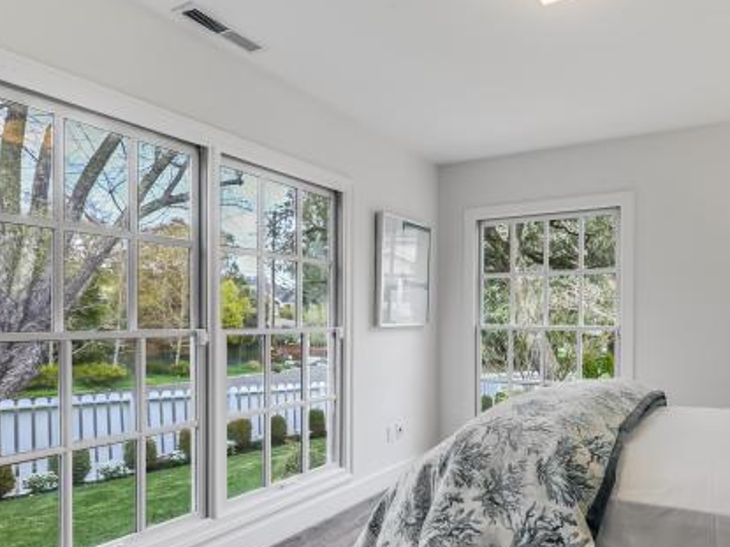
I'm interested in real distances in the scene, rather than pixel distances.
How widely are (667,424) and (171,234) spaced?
234 cm

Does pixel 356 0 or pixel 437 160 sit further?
pixel 437 160

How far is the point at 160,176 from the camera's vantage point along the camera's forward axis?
8.70 feet

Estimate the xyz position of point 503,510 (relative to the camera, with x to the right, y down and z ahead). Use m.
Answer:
(0.39, 0.67, 1.35)

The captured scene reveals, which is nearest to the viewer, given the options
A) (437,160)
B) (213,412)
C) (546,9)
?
(546,9)

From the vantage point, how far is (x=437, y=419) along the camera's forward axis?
13.5ft

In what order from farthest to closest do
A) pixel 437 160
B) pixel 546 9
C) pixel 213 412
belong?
pixel 437 160 → pixel 213 412 → pixel 546 9

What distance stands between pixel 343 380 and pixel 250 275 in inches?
35.7

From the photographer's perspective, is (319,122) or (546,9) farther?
(319,122)

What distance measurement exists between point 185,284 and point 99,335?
0.43 meters

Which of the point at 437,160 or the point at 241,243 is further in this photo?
the point at 437,160

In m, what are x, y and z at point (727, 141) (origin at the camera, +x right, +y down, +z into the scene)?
(2.29, -0.84, 2.95)

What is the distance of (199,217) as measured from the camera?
2.74 meters

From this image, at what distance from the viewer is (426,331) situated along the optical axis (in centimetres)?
408

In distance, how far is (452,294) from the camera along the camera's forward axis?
414 cm

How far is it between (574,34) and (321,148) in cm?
157

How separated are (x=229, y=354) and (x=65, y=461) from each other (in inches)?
31.3

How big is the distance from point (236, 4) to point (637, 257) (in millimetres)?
2656

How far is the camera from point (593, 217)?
11.5ft

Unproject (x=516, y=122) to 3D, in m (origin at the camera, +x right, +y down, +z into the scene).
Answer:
(1.00, -0.96, 3.30)

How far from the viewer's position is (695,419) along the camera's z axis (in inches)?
76.5

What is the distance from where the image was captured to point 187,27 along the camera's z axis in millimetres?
2615

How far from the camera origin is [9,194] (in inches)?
87.9
